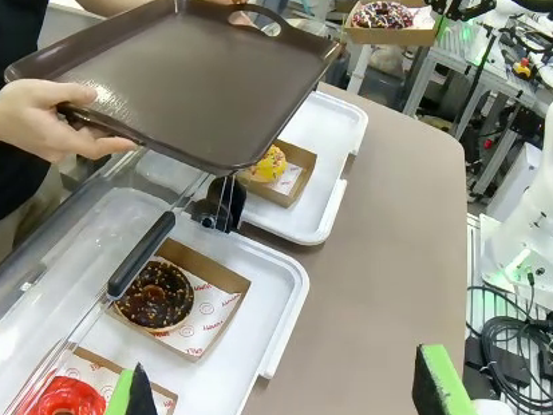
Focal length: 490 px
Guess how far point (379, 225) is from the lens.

78 centimetres.

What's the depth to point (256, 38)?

72 centimetres.

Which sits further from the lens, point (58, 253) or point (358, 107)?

Point (358, 107).

